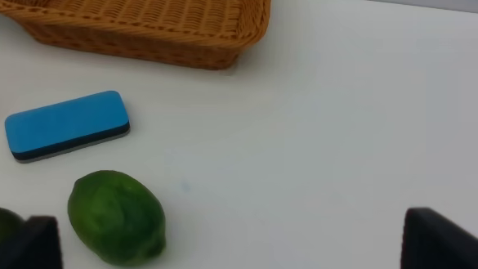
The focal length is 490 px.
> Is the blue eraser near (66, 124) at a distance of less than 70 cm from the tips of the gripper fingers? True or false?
True
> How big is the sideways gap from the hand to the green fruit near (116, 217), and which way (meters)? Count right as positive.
-0.076
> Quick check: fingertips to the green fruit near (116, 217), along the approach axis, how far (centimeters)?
20.1
